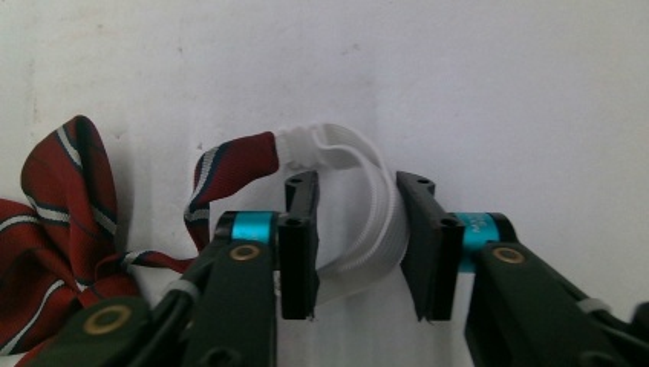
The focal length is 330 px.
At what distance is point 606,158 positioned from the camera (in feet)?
0.346

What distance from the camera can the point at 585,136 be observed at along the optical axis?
10.7 centimetres

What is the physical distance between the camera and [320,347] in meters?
0.114

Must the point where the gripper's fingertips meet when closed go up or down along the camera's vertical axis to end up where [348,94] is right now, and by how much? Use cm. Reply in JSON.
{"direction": "up", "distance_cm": 3.9}

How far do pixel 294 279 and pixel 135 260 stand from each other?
7.8 cm

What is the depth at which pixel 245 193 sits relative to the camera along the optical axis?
0.110 m

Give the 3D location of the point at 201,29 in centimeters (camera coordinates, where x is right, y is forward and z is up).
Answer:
(-5.0, 13.4, 6.2)

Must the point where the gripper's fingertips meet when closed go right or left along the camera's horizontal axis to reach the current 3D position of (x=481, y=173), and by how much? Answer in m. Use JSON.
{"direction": "right", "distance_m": 0.043}

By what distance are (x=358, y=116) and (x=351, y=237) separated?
0.149ft

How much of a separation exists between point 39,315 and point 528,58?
20.1cm

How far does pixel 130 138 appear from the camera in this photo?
0.442 feet

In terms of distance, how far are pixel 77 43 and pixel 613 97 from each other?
8.17 inches

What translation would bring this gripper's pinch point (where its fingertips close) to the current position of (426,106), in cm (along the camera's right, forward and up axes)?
(2.6, 0.4, 3.3)

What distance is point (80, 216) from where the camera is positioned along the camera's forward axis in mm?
108

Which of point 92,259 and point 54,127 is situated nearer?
point 92,259

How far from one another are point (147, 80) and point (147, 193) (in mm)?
47

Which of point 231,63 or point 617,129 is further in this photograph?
point 231,63

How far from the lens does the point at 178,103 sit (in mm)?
133

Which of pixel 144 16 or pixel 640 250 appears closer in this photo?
pixel 640 250

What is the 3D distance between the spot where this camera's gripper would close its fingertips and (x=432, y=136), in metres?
0.035

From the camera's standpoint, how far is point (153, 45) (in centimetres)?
13.7

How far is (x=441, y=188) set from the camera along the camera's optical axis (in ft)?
0.371

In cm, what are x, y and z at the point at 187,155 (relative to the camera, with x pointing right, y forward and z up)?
(-5.3, 13.0, 1.1)

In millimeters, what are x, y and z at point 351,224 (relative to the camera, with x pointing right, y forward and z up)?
(9, 100, -13)

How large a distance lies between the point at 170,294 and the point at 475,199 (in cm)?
9.5
